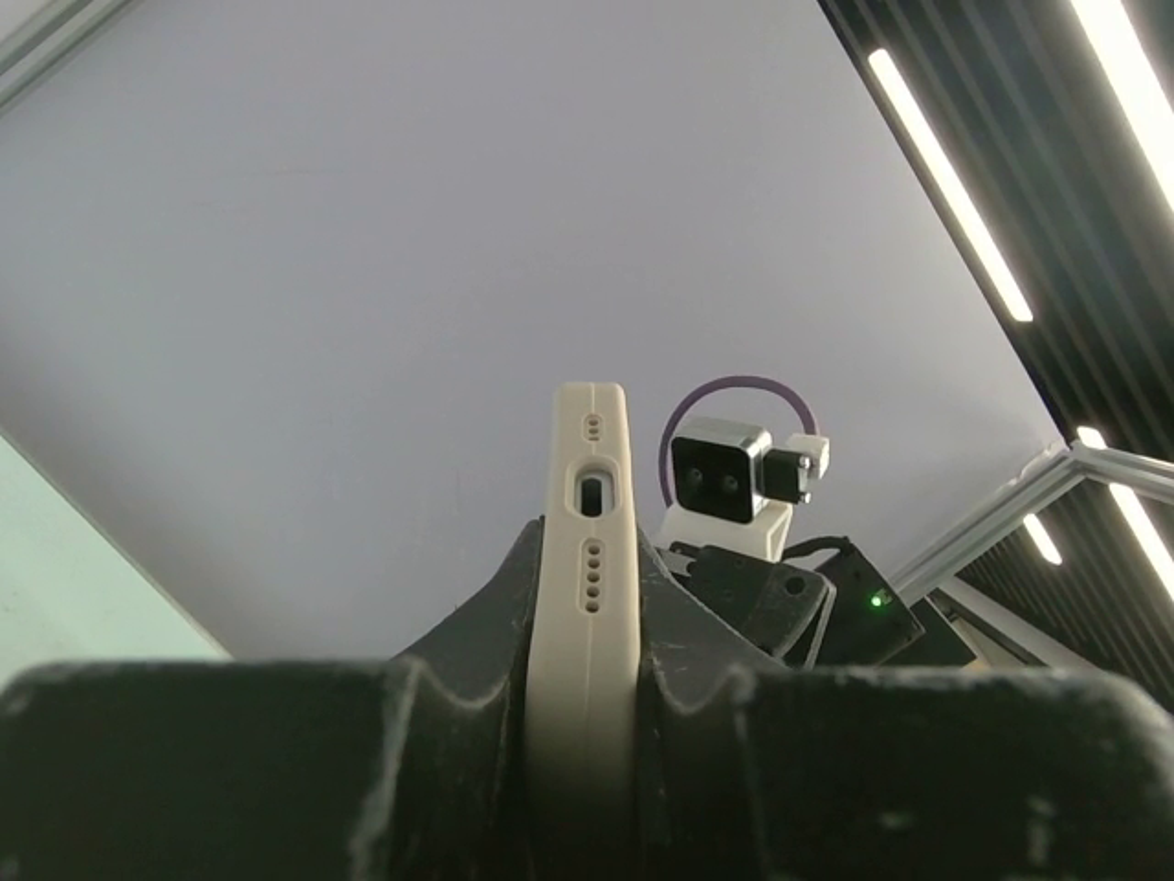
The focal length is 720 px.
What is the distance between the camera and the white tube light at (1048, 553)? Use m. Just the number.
4.377
